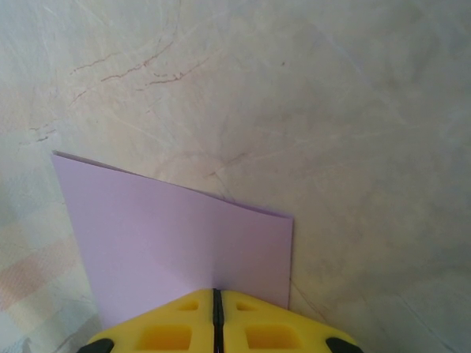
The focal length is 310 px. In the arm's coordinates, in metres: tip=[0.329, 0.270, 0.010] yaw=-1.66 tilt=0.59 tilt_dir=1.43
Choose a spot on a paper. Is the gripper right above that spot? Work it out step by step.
Paper: pixel (157, 242)
Where the gripper would land: (221, 302)
Offset right in the picture ~ -0.025 m
Offset up in the picture ~ 0.013 m
Picture right, in the arm's axes = (cos(yaw), sin(yaw)) = (cos(-1.66), sin(-1.66)) = (-0.089, -0.996)
Picture up, in the arm's axes = (-sin(yaw), cos(yaw)) = (0.996, -0.089)
Move = offset right * picture right + offset up * picture up = -0.025 * (-0.089, -0.996) + 0.013 * (0.996, -0.089) = (0.015, 0.024) m
New position = tip + move = (0.329, 0.270) + (0.015, 0.024) = (0.344, 0.294) m
Distance to move = sqrt(0.015**2 + 0.024**2) = 0.028 m
Lined up (within 0.02 m)? 0.028 >= 0.02, so no
